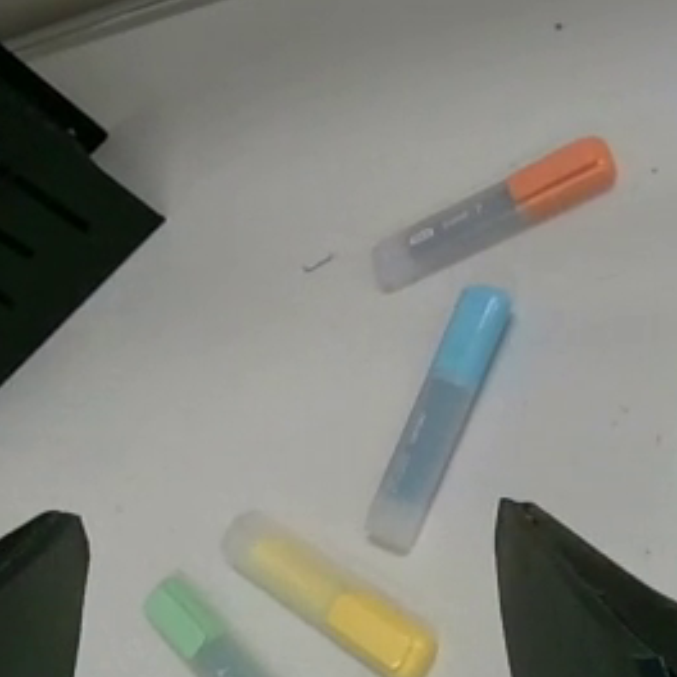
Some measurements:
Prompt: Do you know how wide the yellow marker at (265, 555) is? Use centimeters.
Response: 3 cm

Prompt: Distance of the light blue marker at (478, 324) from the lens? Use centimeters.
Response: Roughly 44 cm from the viewpoint.

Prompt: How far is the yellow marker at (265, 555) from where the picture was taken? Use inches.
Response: Approximately 18 in.

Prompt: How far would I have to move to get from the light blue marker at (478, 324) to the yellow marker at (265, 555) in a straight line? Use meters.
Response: I'd say 0.14 m.

